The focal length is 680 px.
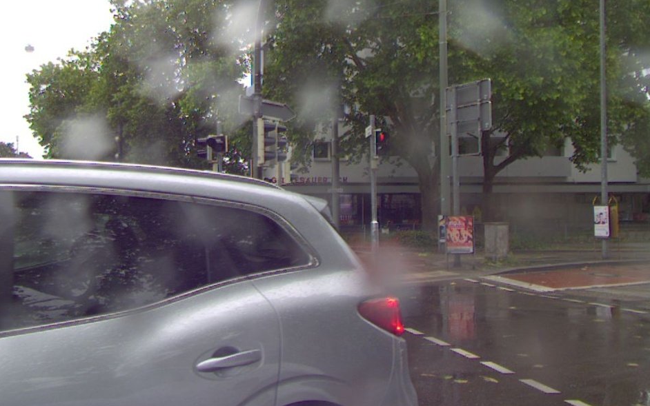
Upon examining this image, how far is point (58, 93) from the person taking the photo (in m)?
67.0

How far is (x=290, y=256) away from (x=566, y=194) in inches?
2135

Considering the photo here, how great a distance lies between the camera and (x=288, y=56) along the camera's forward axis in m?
29.4

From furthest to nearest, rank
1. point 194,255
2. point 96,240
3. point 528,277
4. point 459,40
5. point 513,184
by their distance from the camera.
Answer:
point 513,184, point 459,40, point 528,277, point 194,255, point 96,240

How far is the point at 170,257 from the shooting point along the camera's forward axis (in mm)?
2384

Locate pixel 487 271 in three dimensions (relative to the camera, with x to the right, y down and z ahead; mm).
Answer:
(3483, 1463, 15977)

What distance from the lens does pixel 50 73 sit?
65479 mm

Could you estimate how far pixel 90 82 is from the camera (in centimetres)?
6171

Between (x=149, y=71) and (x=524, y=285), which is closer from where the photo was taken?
(x=524, y=285)

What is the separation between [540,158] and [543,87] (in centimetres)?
2872

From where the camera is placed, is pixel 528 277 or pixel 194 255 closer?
pixel 194 255

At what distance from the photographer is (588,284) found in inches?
564

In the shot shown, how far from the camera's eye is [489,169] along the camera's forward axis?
45.9 m

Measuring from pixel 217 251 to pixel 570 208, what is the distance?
180 ft

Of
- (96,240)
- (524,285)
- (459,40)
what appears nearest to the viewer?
(96,240)

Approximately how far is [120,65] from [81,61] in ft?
52.7

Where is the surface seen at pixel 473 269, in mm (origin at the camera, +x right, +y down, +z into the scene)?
(3274, 1447, 16504)

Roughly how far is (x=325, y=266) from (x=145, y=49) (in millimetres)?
52950

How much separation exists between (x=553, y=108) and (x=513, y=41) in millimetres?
2867

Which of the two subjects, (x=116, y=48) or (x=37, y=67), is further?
(x=37, y=67)

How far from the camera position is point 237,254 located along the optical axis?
243 centimetres

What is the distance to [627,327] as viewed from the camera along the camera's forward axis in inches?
294

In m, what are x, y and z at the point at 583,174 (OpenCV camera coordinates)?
(18.59, -2.08, 54.43)
